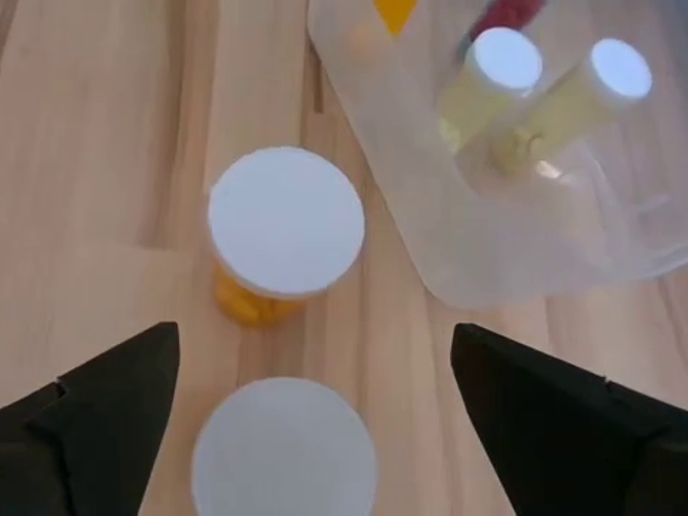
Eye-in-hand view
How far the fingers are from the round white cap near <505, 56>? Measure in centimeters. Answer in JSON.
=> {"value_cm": 12.9}
